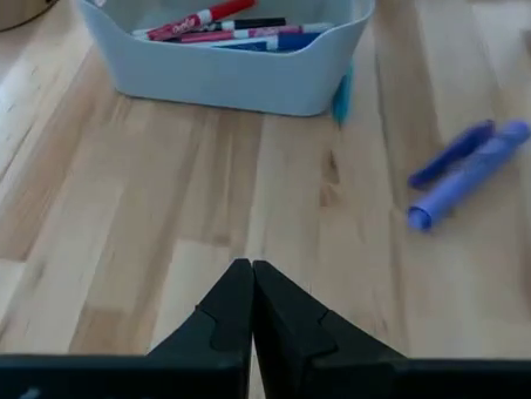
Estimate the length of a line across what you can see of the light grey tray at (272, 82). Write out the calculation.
True size: about 17.2 cm
Edges: (104, 58), (351, 58)
Size in the image = 351 - 104 = 247 px
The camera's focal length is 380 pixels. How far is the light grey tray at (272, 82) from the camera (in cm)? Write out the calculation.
Depth = focal length * true size / size in the image = 380 * 17.2 / 247 = 26.5 cm
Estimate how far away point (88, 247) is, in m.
0.24
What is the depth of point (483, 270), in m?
0.23
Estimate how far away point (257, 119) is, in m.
0.29
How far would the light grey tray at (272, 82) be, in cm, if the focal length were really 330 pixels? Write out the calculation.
Depth = focal length * true size / size in the image = 330 * 17.2 / 247 = 23.0 cm
